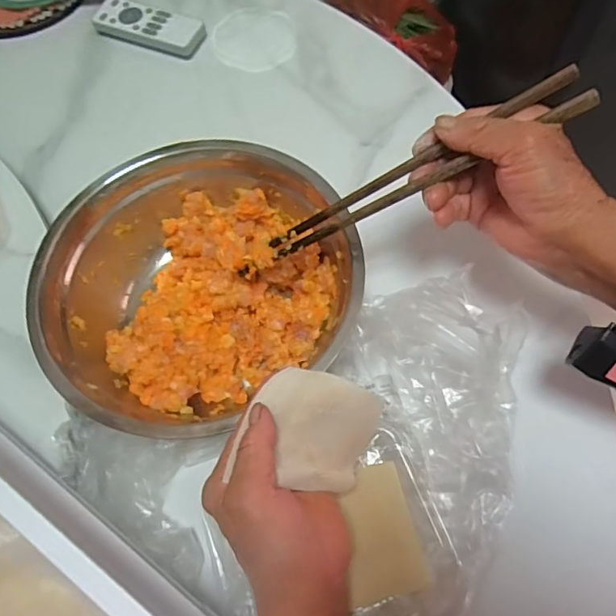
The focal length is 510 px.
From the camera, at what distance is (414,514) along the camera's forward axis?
0.34 metres

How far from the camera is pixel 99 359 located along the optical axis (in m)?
0.39

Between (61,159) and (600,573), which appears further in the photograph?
(61,159)

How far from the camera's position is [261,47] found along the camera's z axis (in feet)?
1.84

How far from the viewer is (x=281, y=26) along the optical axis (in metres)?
0.57

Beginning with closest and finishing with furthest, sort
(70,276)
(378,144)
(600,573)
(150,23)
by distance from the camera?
(600,573)
(70,276)
(378,144)
(150,23)

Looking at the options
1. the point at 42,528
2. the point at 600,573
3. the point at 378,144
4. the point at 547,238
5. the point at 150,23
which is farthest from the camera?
the point at 150,23

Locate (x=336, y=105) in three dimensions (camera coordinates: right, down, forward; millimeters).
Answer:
(30, -196, 522)

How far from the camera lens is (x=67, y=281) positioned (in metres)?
0.40

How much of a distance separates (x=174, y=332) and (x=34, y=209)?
0.18m

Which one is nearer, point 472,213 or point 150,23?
point 472,213

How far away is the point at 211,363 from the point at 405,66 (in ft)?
1.18

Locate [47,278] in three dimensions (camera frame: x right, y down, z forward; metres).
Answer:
(-0.187, -0.019, 0.381)

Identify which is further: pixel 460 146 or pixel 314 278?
pixel 314 278

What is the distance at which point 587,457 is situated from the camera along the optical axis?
0.35m

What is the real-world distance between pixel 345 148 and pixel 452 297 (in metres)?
0.26

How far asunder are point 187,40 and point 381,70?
0.662 ft

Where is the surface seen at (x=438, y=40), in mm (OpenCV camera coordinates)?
(301, -604, 1212)

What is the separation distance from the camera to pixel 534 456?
36.7 centimetres

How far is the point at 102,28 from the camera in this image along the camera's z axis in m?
0.58

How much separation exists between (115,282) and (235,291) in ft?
0.36

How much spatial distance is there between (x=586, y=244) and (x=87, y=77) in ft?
1.68

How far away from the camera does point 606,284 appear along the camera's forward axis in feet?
0.95
